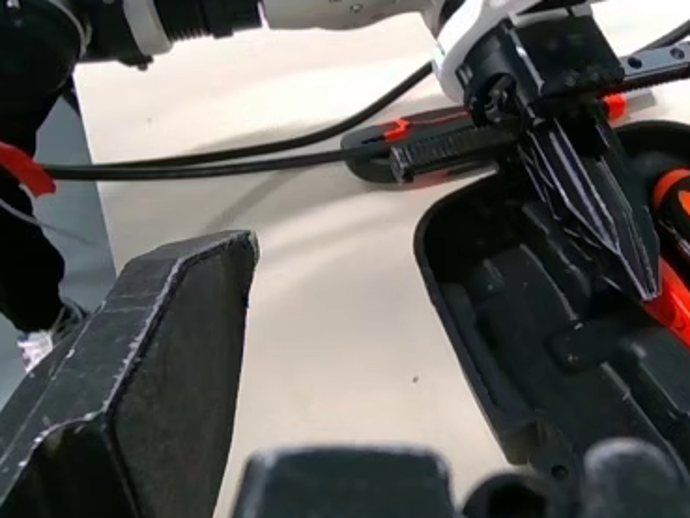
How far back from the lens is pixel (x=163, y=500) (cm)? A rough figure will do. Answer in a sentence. The camera sees pixel (x=163, y=500) at a depth of 7 centimeters.
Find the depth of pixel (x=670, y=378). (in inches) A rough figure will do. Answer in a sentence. From the lens, pixel (x=670, y=378) is about 9 inches away.
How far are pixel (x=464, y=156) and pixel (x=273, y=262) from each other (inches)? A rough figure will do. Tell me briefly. Straight-line distance, pixel (x=464, y=156) to pixel (x=273, y=262): 4 inches.
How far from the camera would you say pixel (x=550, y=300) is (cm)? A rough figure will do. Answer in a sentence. In this image, the depth of pixel (x=550, y=300) is roughly 27 centimeters.
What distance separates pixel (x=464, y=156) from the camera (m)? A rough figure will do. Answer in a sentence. The camera is separated from pixel (x=464, y=156) by 0.34 meters.
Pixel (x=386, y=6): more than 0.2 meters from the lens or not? yes
